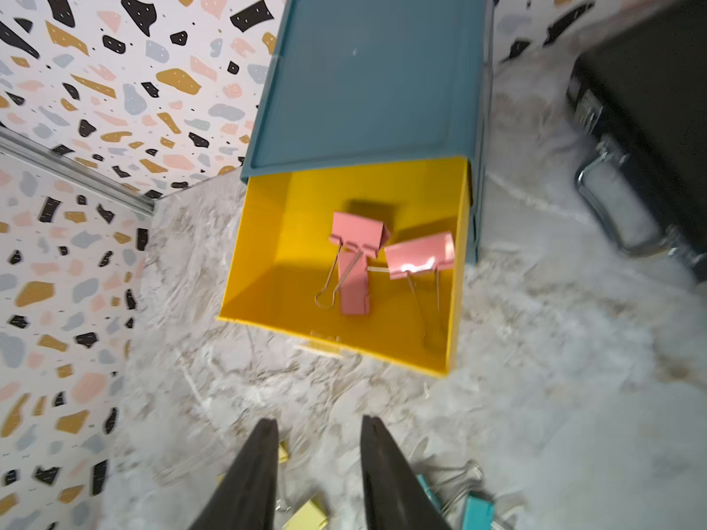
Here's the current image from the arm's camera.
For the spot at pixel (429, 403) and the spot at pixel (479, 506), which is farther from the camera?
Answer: spot at pixel (429, 403)
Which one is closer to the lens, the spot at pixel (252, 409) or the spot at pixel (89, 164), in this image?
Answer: spot at pixel (252, 409)
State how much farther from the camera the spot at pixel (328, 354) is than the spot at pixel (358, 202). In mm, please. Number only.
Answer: 139
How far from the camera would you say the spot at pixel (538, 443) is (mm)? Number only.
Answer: 315
